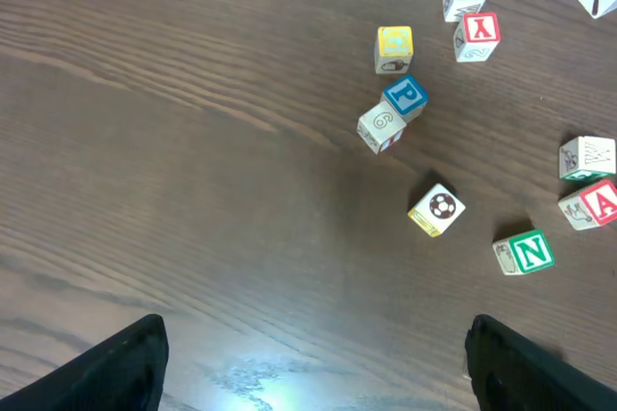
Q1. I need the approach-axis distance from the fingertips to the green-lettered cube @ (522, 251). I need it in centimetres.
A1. 17.6 cm

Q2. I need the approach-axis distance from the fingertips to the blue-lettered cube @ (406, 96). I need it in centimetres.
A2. 26.0 cm

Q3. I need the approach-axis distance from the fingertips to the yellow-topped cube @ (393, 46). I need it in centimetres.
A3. 29.1 cm

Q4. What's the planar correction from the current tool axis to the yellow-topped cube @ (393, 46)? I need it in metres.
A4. right: 0.072 m, up: 0.055 m

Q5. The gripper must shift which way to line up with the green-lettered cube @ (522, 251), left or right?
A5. right

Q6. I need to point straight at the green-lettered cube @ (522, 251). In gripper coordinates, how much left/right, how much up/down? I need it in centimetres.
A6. right: 16.6 cm, down: 8.8 cm

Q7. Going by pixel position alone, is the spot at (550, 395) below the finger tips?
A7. yes

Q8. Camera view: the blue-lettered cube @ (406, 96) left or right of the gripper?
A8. right

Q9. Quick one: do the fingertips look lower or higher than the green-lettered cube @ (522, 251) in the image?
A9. lower

